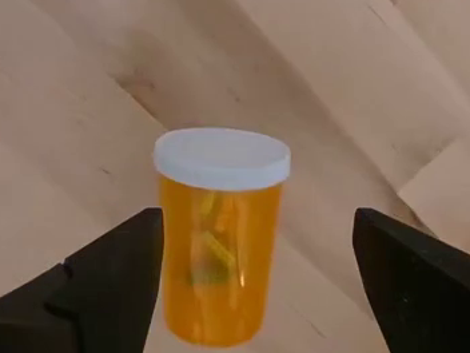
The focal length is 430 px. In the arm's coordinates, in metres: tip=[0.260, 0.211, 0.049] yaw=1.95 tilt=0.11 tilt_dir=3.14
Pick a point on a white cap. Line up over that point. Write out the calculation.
White cap: pixel (232, 149)
Where the gripper would land: (255, 192)
Offset right in the picture ≈ -0.005 m
Offset up in the picture ≈ 0.009 m
Picture right, in the arm's axes = (cos(yaw), sin(yaw)) = (cos(1.95), sin(1.95)) = (-0.370, 0.929)
Picture up, in the arm's axes = (-sin(yaw), cos(yaw)) = (-0.929, -0.370)
Move = offset right × picture right + offset up × picture up = -0.005 × (-0.370, 0.929) + 0.009 × (-0.929, -0.370) = (-0.007, -0.008) m
New position = tip + move = (0.260, 0.211) + (-0.007, -0.008) = (0.253, 0.203) m
Length of the move = √((-0.007)² + (-0.008)²) = 0.011 m
Lined up before the move (within 0.02 m)? 0.011 < 0.02, so yes
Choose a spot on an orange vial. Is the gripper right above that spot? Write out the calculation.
Orange vial: pixel (212, 272)
Where the gripper would land: (255, 192)
Offset right in the picture ≈ -0.012 m
Offset up in the picture ≈ -0.027 m
Picture right, in the arm's axes = (cos(yaw), sin(yaw)) = (cos(1.95), sin(1.95)) = (-0.370, 0.929)
Picture up, in the arm's axes = (-sin(yaw), cos(yaw)) = (-0.929, -0.370)
Move = offset right × picture right + offset up × picture up = -0.012 × (-0.370, 0.929) + (-0.027) × (-0.929, -0.370) = (0.030, -0.001) m
New position = tip + move = (0.260, 0.211) + (0.030, -0.001) = (0.290, 0.210) m
Length of the move = √(0.030² + (-0.001)²) = 0.030 m
Lined up (within 0.02 m)? 0.030 ≥ 0.02, so no
